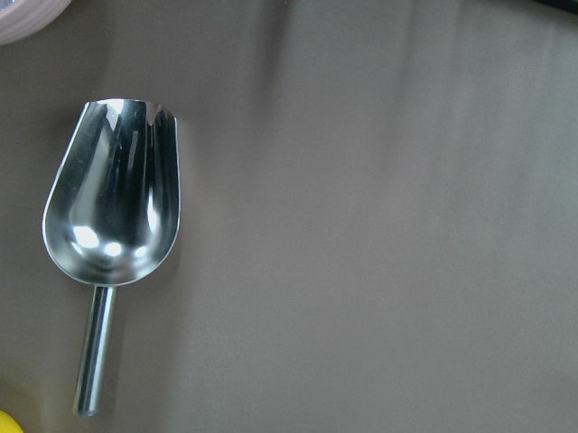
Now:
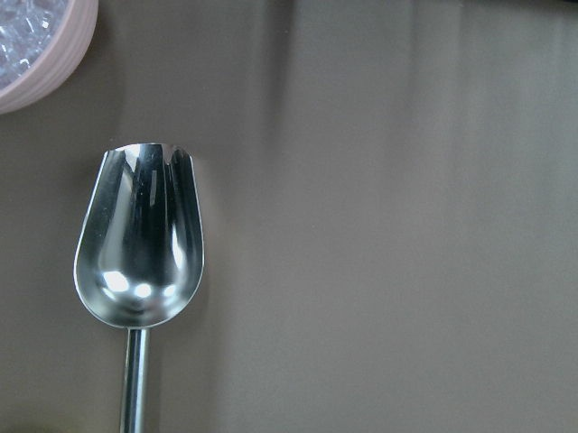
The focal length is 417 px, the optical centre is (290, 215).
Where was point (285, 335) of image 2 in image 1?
[252, 307]
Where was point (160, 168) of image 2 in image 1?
[142, 127]
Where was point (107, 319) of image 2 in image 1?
[73, 274]
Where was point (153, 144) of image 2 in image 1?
[137, 101]
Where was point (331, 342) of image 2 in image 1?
[297, 318]
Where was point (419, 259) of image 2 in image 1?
[390, 245]
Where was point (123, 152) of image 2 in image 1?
[105, 106]
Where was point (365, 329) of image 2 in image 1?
[331, 308]
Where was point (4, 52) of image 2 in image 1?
out of view
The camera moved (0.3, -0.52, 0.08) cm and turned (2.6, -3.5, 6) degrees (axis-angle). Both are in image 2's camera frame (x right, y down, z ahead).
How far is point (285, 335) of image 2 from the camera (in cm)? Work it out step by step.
In image 1: (252, 307)
Lens distortion: small
With the camera's turn undone = (252, 307) rotated by (-2.6, 3.5, -6) degrees = (288, 329)
Shift in y = 329 - 335 = -6 px, too small to triangulate
Depth ≈ 36.2 cm
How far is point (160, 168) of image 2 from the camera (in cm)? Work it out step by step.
In image 1: (142, 127)
Lens distortion: small
With the camera's turn undone = (142, 127) rotated by (-2.6, 3.5, -6) degrees = (164, 162)
Shift in y = 162 - 168 = -6 px, too small to triangulate
Depth ≈ 34.0 cm
